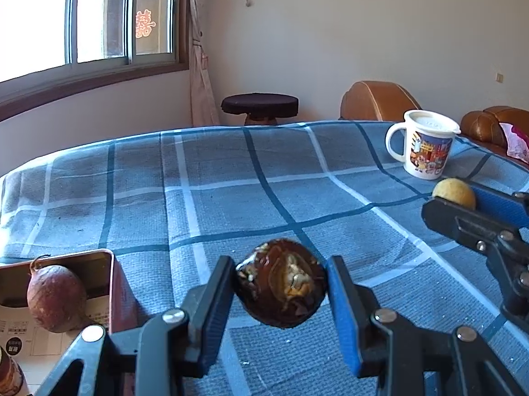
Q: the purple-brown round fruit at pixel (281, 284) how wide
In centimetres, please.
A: 3.6 cm
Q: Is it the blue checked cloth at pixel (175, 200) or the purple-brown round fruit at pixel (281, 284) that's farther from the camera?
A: The blue checked cloth
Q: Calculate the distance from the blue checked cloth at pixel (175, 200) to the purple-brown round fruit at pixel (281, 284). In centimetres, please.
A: 25.0 cm
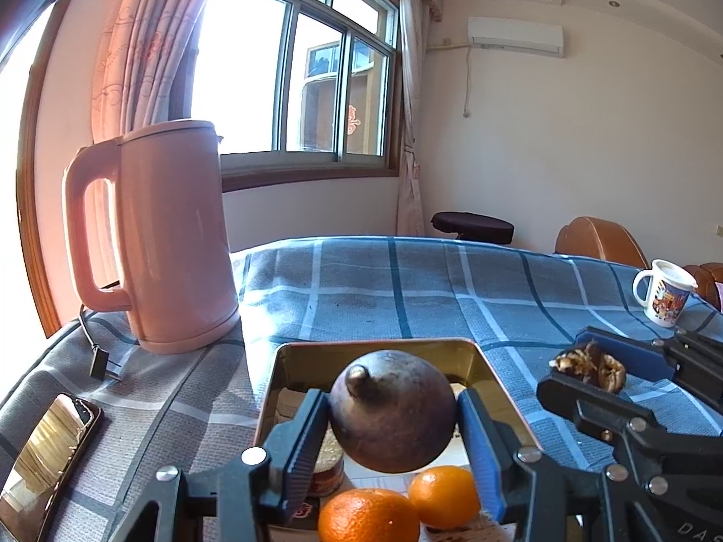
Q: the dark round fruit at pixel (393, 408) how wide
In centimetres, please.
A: 4.6 cm
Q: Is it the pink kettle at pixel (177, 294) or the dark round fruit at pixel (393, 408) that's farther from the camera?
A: The pink kettle
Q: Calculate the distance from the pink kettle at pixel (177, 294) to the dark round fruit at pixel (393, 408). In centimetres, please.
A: 26.4 cm
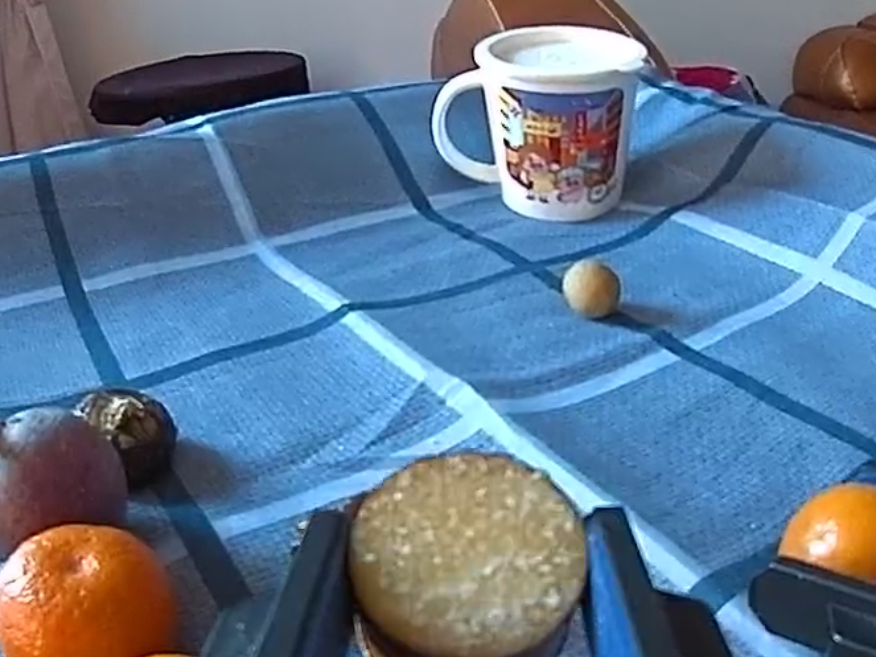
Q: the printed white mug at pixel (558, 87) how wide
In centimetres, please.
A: 11.7 cm
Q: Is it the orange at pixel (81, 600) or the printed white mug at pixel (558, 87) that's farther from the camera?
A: The printed white mug
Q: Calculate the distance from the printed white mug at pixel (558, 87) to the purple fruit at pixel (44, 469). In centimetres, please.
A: 32.2 cm
